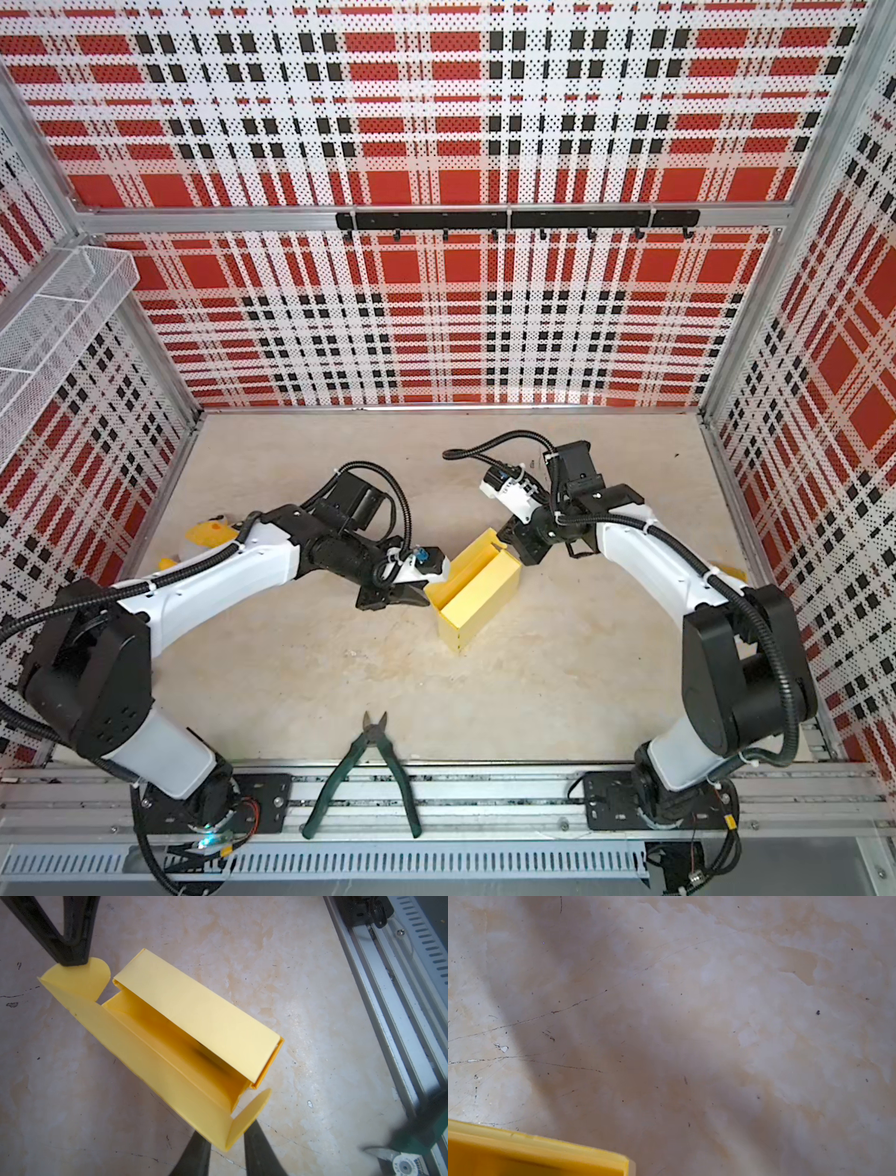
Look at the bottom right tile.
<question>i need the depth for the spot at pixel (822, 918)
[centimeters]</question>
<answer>29.5 centimeters</answer>
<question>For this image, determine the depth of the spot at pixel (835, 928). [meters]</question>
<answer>0.292 meters</answer>
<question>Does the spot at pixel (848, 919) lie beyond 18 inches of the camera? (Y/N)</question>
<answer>N</answer>
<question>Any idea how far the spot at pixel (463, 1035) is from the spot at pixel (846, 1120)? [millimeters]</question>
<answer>337 millimeters</answer>
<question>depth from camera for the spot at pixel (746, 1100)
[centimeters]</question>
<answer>23.6 centimeters</answer>
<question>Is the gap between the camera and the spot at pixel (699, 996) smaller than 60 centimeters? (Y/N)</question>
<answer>Y</answer>
